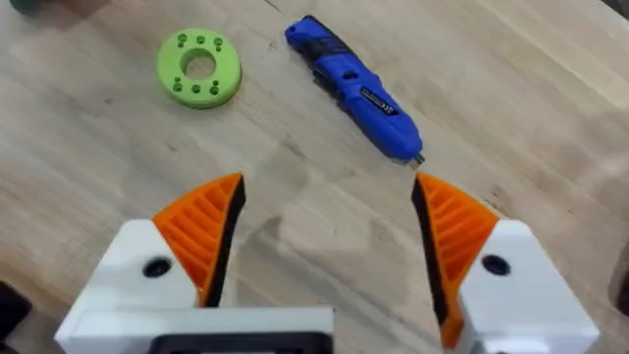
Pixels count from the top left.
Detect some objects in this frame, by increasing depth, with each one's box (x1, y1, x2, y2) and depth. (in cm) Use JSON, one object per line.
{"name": "green plastic ring", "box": [157, 29, 242, 109], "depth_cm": 39.3}
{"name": "blue electric screwdriver", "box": [285, 15, 425, 164], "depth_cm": 39.4}

